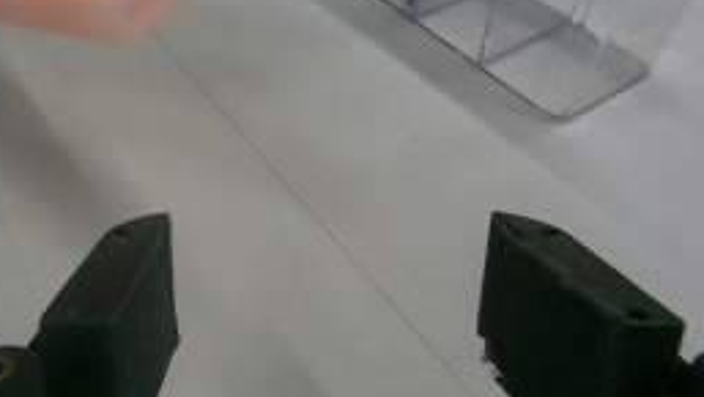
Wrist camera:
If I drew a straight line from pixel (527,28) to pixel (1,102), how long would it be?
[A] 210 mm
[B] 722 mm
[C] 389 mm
A
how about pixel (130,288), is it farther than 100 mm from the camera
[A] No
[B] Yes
A
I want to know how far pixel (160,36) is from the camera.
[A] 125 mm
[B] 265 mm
B
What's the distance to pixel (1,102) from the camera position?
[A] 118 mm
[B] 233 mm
B
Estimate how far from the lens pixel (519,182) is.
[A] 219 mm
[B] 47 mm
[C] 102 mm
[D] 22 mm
A
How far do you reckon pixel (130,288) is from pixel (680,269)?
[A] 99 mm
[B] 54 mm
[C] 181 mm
C
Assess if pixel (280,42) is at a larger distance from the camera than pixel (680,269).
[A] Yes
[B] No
A
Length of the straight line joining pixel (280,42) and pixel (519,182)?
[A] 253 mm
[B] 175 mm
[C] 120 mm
C
